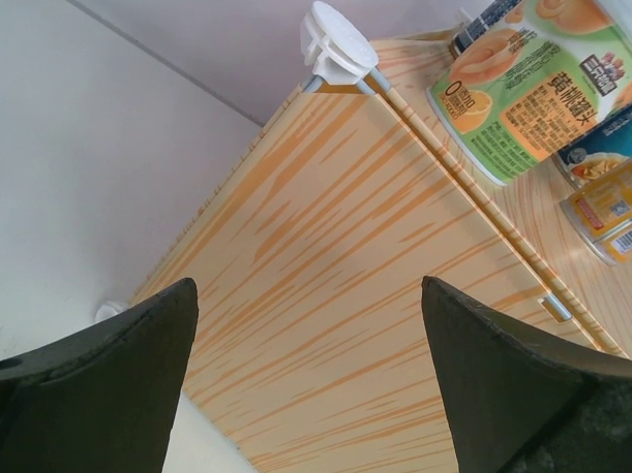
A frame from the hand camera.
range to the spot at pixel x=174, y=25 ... 57.1 cm
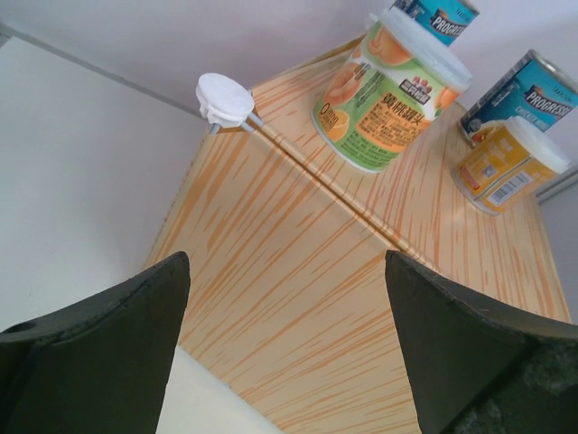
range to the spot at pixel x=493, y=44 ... 60.6 cm
